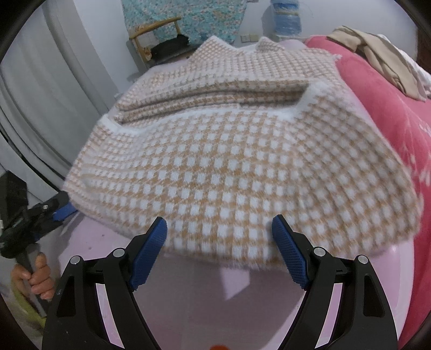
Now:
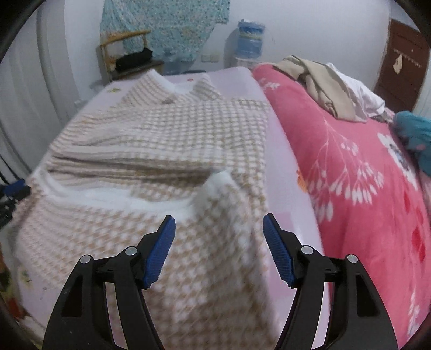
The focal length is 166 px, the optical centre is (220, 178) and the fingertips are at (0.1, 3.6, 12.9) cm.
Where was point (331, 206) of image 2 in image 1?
[422, 197]
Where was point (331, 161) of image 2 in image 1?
[417, 144]
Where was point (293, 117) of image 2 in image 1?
[368, 92]
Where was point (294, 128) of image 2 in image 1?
[373, 104]
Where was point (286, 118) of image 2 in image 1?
[361, 92]
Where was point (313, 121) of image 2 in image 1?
[390, 98]
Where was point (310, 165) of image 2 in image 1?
[399, 147]
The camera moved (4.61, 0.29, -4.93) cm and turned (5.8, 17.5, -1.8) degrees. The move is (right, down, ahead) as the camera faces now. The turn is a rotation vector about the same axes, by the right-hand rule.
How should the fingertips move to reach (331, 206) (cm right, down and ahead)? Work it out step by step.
In image 1: (422, 197)
Lens distortion: too large to triangulate
Depth ~ 18.1 cm
Right of the camera ~ 14.6 cm
Down from the camera ~ 3.8 cm
Offset = (right, down, depth) - fingertips = (14.6, 3.8, 18.1) - (0.1, 3.6, 12.9) = (14.5, 0.2, 5.2) cm
Is that point where the fingertips would close? no
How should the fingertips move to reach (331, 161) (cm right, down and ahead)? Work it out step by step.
In image 1: (417, 144)
Lens distortion: too large to triangulate
Depth ~ 21.1 cm
Right of the camera ~ 17.0 cm
Down from the camera ~ -2.6 cm
Offset = (right, down, depth) - fingertips = (17.0, -2.6, 21.1) - (0.1, 3.6, 12.9) = (16.9, -6.2, 8.2) cm
Is that point where the fingertips would close? no
